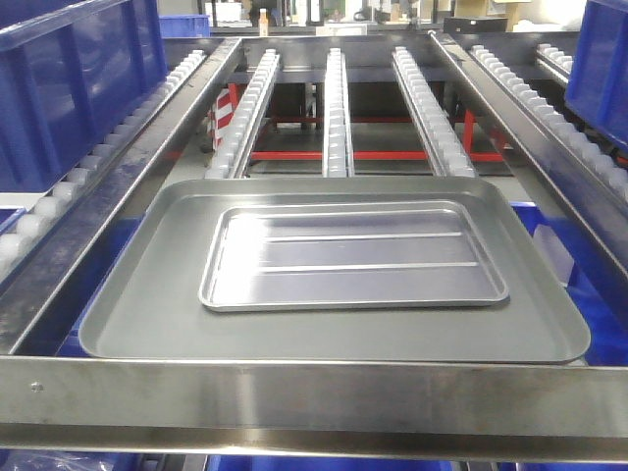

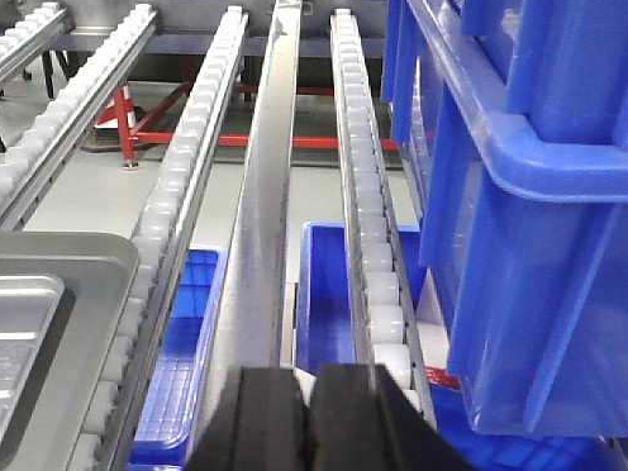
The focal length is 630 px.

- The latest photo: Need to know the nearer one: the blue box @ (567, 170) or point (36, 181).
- Pretty sure it's the blue box @ (567, 170).
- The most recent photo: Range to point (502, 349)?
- Somewhere near 29.1 cm.
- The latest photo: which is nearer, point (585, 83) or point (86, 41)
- It's point (585, 83).
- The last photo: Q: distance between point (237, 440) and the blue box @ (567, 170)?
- They're about 16.6 cm apart.
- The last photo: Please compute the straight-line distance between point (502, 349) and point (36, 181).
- Approximately 47.4 cm.
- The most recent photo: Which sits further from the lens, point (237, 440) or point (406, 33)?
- Point (406, 33).
